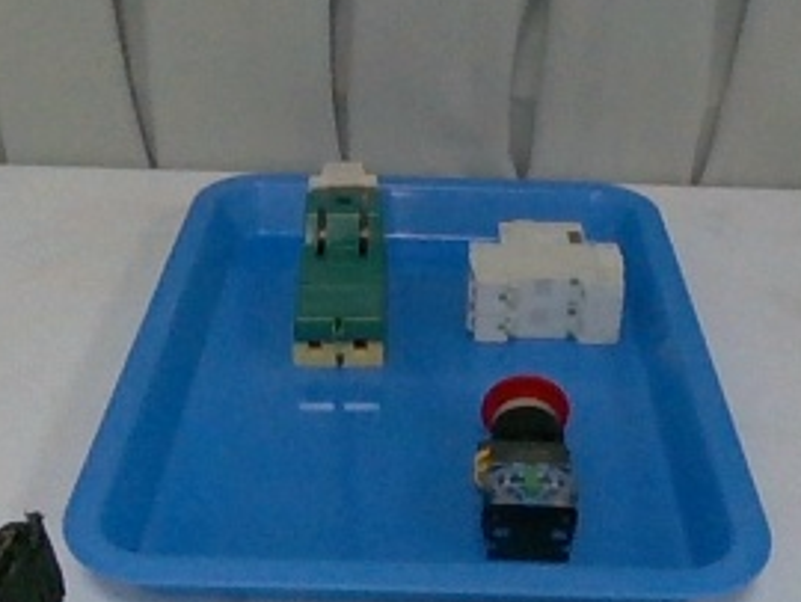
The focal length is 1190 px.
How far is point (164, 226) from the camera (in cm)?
69.5
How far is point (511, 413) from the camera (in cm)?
49.5
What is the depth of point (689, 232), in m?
0.704
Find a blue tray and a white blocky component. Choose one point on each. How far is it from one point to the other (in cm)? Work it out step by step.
Blue tray: at (244, 473), depth ≈ 50.9 cm
White blocky component: at (547, 283), depth ≈ 58.1 cm
Offset in the image plane ≈ 16.0 cm
Depth offset = 58.1 - 50.9 = 7.2 cm
Total distance = √(offset in the image plane² + depth offset²) = √(16.0² + 7.2²) = 17.5 cm
